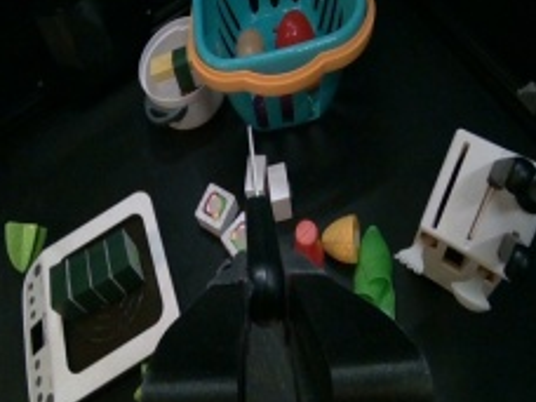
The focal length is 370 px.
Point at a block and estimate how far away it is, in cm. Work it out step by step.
Location: (217, 208)
Endpoints: (200, 202), (231, 218)
Size in pixels = √((231 - 200)² + (218 - 202)²) = 35 px
Actual size ≈ 4.0 cm
Depth = focal length × actual size / size in pixels = 370 × 4.0 / 35 = 42.3 cm
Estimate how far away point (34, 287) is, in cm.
42.9
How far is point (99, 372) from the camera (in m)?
0.37
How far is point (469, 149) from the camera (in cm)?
28.1
